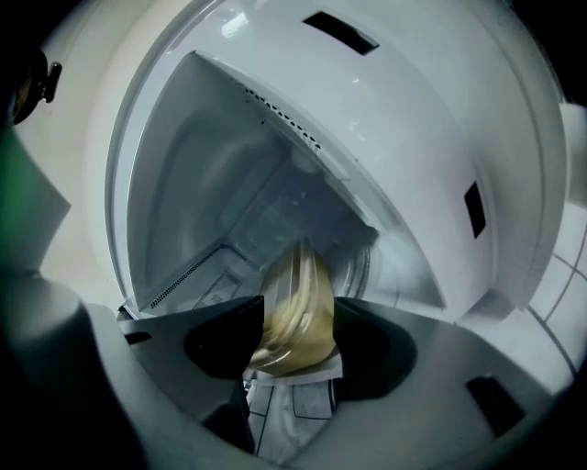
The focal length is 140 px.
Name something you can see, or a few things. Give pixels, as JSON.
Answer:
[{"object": "container", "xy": [295, 313]}]

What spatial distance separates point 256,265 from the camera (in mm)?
373

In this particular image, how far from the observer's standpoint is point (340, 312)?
0.266 ft

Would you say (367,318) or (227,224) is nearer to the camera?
(367,318)

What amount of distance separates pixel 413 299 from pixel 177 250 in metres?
0.309

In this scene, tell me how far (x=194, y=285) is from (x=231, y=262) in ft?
0.389

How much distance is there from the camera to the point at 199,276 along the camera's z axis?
251 millimetres

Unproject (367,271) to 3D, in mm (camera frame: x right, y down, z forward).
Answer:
(69, 38, 125)

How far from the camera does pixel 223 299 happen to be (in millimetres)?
270

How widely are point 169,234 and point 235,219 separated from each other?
162 mm

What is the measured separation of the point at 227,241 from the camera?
35.3cm

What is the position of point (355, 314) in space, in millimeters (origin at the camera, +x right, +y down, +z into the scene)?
(32, 45, 66)

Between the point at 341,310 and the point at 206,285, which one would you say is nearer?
the point at 341,310

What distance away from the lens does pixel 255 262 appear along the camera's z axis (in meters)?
0.371

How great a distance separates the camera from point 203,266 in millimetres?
268

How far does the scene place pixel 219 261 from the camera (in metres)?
0.318

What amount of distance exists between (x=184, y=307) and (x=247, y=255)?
0.662 ft

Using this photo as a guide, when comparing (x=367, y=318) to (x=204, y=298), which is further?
(x=204, y=298)
